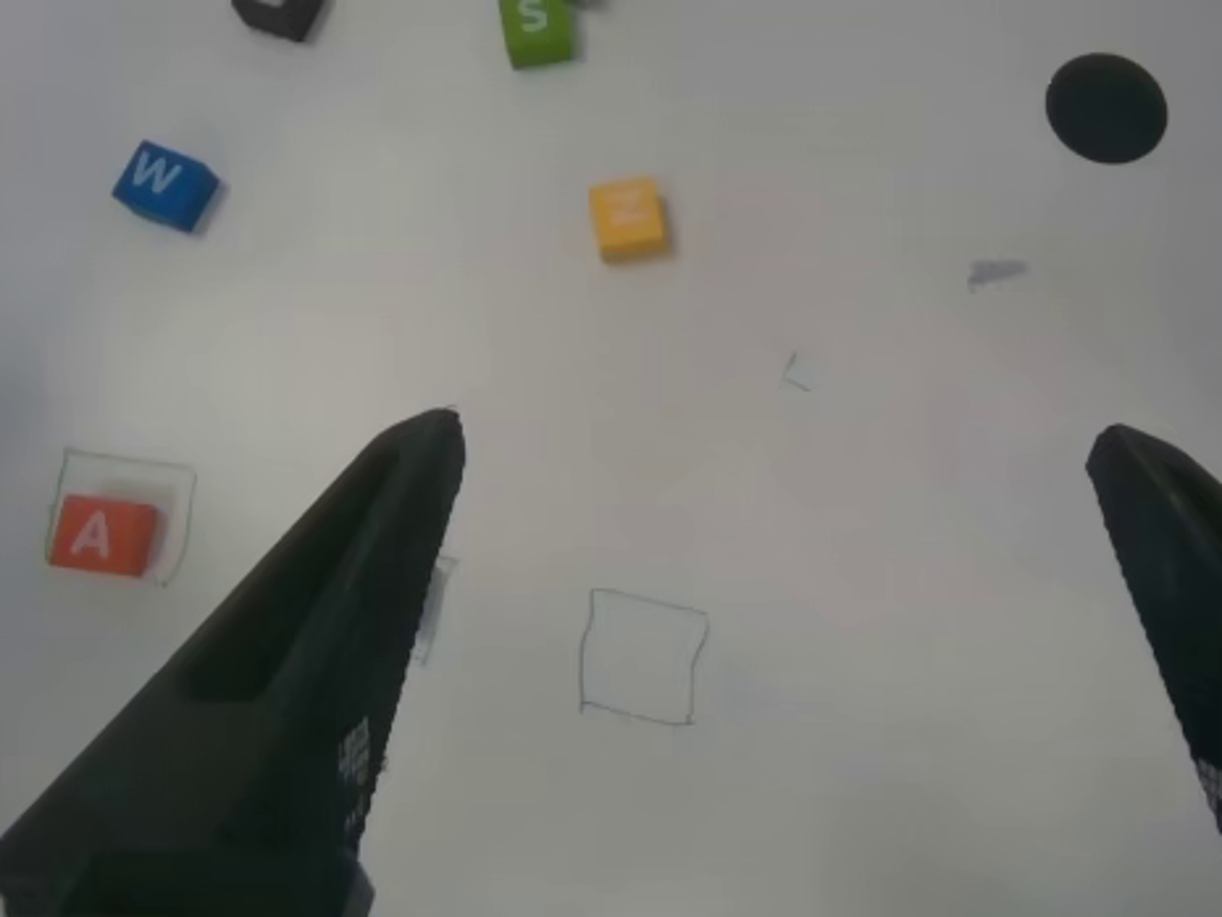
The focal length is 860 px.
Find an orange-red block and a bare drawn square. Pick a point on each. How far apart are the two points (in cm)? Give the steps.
Orange-red block: pixel (103, 529), depth ≈ 34.0 cm
Bare drawn square: pixel (647, 634), depth ≈ 35.4 cm
Gap in the image plane ≈ 22.2 cm
Depth gap = 35.4 − 34.0 = 1.4 cm
Straight-line distance = √(gap in the image plane² + depth gap²) = √(22.2² + 1.4²) = 22.2 cm
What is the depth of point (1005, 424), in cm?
37.6
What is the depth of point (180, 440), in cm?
36.2
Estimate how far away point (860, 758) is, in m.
0.348
